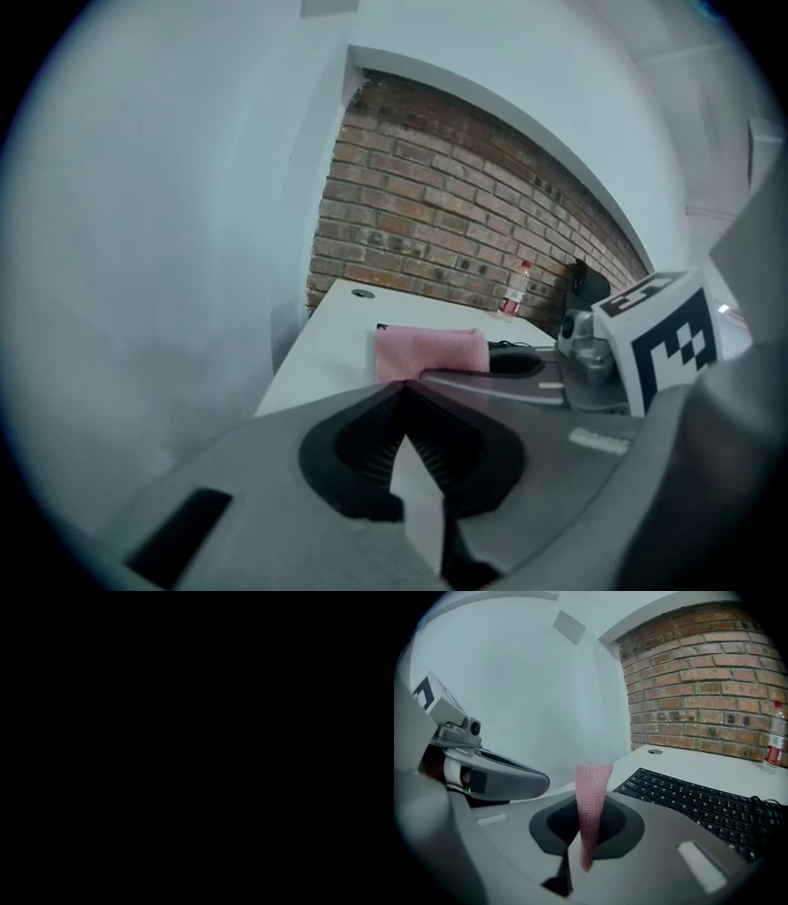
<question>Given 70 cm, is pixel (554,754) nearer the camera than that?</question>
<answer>Yes</answer>
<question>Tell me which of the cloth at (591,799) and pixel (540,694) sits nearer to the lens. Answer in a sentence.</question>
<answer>When the cloth at (591,799) and pixel (540,694) are compared by distance to the camera, the closer is the cloth at (591,799).</answer>
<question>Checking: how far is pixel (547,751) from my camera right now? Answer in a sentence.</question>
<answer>The scene depth at pixel (547,751) is 44.5 cm.</answer>
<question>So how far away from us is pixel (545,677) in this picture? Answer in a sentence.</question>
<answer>Pixel (545,677) is at a depth of 39.6 cm.</answer>
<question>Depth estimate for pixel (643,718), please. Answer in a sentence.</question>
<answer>The range from the camera to pixel (643,718) is 46.6 cm.</answer>
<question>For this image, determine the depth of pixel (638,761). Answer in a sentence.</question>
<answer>The camera is separated from pixel (638,761) by 31.6 cm.</answer>
